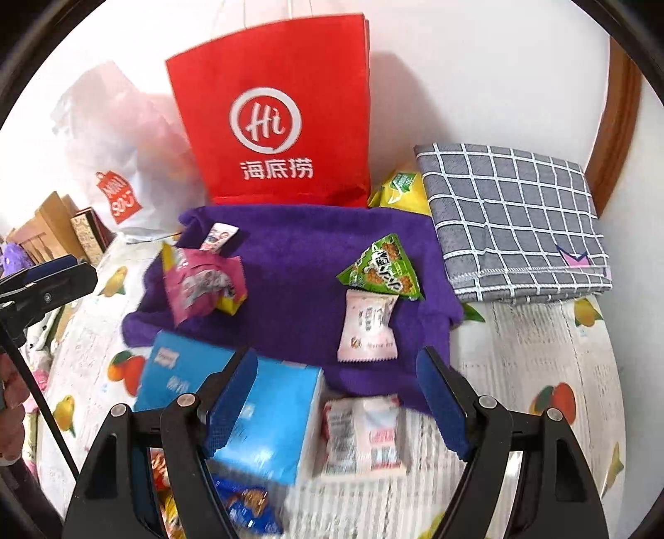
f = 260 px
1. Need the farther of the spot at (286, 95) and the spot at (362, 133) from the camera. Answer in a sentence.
Comparing the spot at (286, 95) with the spot at (362, 133), the object at greater depth is the spot at (362, 133).
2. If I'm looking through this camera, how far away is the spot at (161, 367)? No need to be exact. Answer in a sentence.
The distance from the camera to the spot at (161, 367) is 17 cm.
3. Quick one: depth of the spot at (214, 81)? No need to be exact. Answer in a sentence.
The distance from the camera to the spot at (214, 81) is 19 cm.
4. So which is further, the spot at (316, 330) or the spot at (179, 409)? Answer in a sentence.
In terms of distance to the camera, between the spot at (316, 330) and the spot at (179, 409) the larger belongs to the spot at (316, 330).
